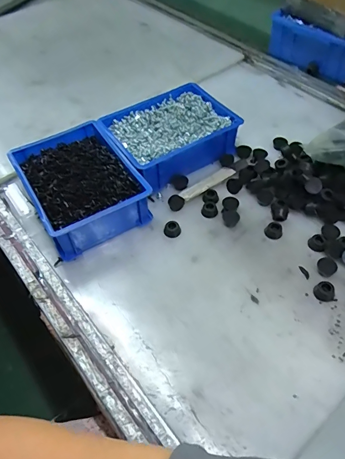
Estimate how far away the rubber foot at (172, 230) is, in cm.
53.0
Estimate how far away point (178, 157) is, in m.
0.58
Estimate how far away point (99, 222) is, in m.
0.52
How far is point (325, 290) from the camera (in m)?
0.45
